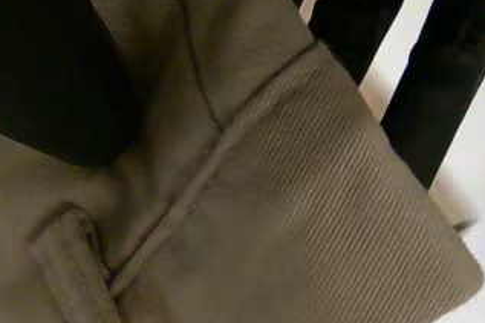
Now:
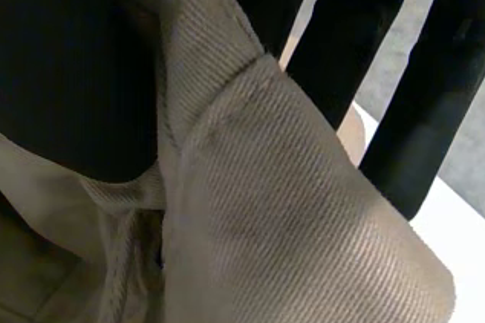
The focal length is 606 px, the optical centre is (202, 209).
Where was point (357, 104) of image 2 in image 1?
out of view
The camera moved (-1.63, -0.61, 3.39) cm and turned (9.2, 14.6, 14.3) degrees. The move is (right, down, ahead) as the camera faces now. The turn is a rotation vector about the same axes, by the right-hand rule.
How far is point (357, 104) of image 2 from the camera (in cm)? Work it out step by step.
Same point in image 1: out of view, so can't triangulate
Depth ≈ 68.7 cm
